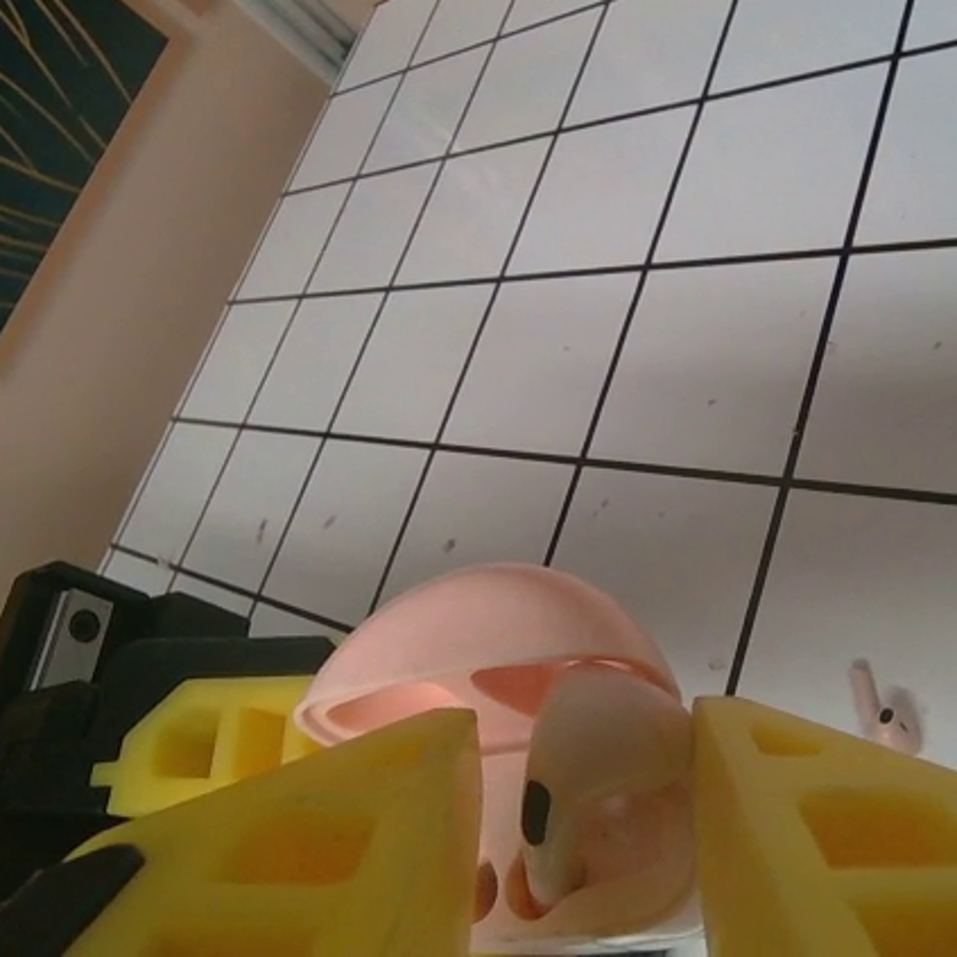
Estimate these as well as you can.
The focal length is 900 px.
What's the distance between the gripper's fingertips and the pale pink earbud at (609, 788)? Distance is 0.3 inches.
